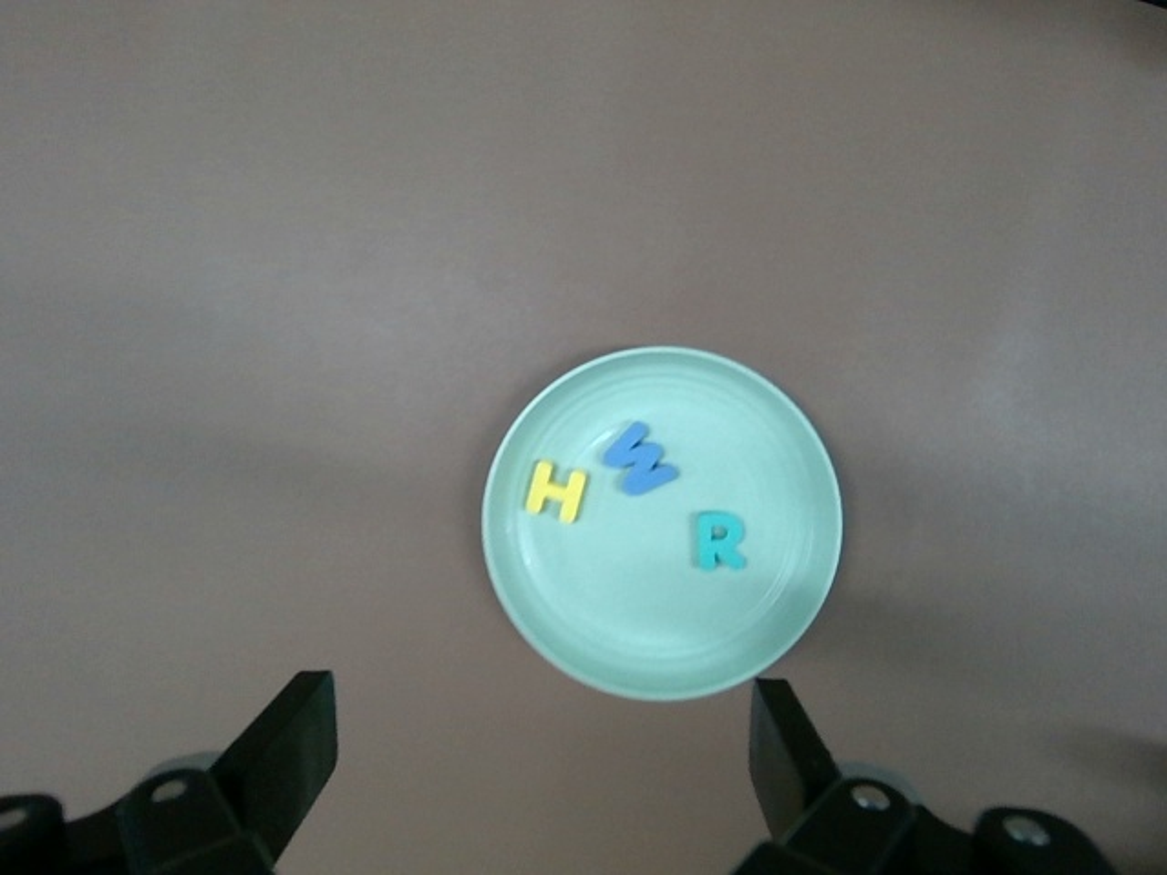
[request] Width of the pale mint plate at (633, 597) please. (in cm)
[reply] around 20.0 cm
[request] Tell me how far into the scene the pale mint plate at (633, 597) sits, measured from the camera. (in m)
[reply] around 0.419 m
